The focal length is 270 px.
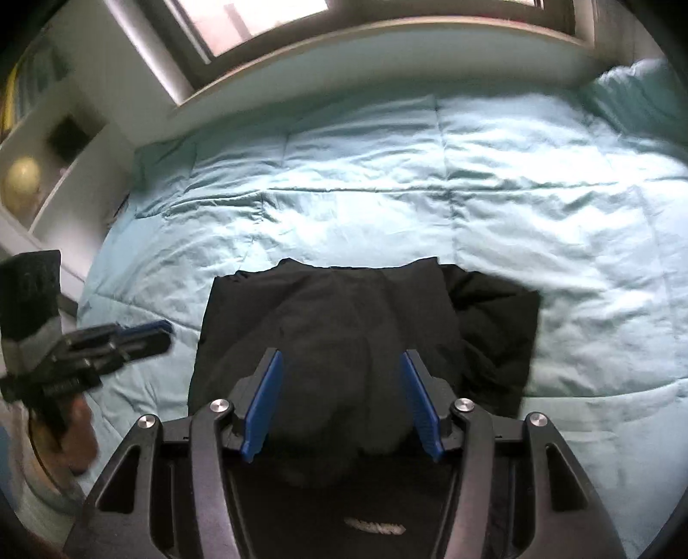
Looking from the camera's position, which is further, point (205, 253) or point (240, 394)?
point (205, 253)

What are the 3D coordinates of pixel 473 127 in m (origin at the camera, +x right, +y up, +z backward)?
(0.260, 0.317, -0.410)

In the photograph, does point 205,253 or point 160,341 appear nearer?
point 160,341

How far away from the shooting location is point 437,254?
1.204ft

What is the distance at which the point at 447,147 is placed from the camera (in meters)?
0.429

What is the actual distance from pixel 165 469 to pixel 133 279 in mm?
757

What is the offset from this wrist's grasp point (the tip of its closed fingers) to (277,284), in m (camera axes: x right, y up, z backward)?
(-0.091, 0.039, -0.230)

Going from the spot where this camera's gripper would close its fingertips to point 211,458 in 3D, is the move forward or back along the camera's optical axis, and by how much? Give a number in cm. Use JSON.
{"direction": "back", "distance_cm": 7.8}

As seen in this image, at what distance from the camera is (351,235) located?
42.3 cm

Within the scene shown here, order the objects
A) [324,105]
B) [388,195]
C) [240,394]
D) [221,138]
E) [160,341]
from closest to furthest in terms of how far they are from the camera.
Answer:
[240,394] < [160,341] < [388,195] < [324,105] < [221,138]

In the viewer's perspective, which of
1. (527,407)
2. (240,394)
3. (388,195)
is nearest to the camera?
(240,394)

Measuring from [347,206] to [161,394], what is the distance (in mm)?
503

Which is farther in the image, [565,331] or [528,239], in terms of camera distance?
[528,239]

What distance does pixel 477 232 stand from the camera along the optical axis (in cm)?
35.4

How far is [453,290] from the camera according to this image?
0.996 ft

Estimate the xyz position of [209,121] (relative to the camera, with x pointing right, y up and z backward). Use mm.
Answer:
(-443, 545, -664)

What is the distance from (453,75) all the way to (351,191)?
15.96 inches

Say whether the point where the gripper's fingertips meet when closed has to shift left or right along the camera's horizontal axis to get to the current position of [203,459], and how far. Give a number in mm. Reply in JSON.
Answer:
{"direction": "left", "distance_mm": 37}

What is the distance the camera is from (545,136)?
0.341 meters

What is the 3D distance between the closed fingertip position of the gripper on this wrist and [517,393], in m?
0.225

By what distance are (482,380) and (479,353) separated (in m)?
0.031

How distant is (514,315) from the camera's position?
0.268m

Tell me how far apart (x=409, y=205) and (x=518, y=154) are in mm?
244

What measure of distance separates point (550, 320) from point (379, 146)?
446mm

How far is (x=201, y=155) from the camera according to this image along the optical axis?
694 mm

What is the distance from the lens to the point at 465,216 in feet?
1.222

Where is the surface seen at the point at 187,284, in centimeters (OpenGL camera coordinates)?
(-32.8, 0.2, -48.6)
